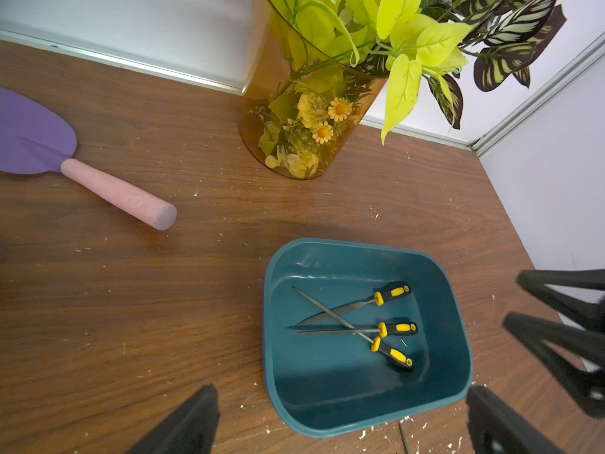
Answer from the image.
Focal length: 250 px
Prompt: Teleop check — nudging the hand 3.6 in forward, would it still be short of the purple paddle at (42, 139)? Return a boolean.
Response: True

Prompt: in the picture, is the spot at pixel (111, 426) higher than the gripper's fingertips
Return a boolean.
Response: False

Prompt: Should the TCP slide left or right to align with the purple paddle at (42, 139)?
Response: left

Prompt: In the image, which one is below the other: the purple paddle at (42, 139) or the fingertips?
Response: The fingertips

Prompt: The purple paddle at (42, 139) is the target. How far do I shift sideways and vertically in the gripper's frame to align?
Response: 11.0 in left, then 2.6 in up

